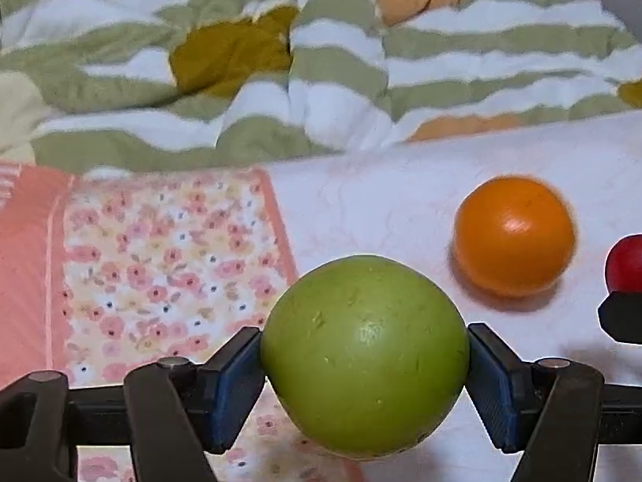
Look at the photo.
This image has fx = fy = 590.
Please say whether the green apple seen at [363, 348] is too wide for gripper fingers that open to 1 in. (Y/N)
Y.

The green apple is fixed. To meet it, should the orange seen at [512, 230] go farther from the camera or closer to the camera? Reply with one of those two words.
Closer.

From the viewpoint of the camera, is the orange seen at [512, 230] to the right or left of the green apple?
Right.

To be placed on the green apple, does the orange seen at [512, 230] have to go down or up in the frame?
Down.

